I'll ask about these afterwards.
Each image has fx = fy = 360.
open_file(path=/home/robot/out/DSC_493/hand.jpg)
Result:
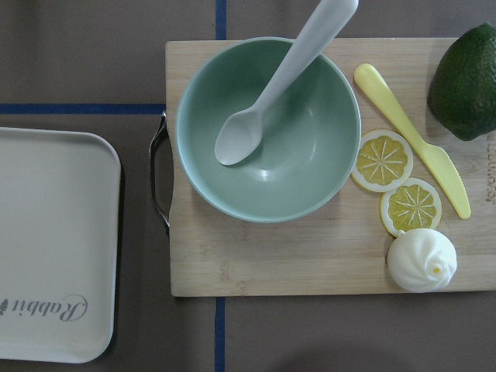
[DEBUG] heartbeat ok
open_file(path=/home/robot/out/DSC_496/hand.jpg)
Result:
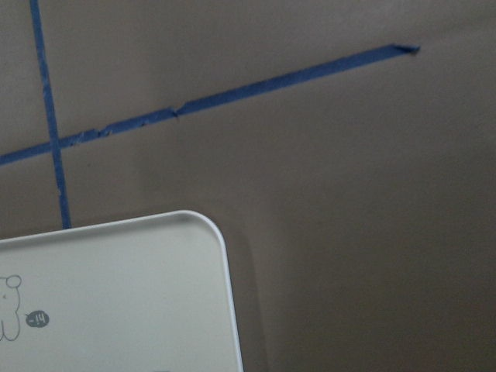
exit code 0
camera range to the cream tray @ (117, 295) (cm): 31.8
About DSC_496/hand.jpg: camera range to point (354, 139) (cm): 26.8
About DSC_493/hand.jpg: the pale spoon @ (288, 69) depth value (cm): 25.9
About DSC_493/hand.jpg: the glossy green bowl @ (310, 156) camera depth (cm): 30.1
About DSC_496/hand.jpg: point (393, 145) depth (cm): 26.1
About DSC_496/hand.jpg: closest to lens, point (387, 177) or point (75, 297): point (387, 177)
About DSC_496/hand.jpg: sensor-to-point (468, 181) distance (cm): 24.7
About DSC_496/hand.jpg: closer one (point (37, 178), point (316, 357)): point (316, 357)
